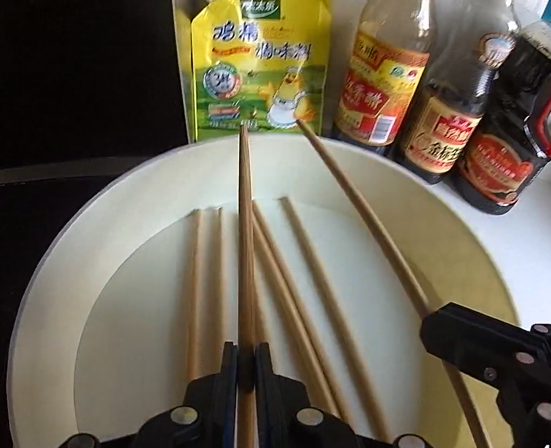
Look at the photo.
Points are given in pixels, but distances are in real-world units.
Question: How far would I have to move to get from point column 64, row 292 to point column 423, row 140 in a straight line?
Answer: 31.9 cm

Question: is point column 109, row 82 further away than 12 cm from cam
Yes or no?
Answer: yes

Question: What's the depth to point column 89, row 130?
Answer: 25.9 cm

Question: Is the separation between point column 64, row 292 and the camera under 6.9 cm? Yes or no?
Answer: no

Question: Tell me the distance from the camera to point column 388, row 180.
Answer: 21.9 cm

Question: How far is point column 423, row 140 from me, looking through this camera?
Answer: 29.1 cm

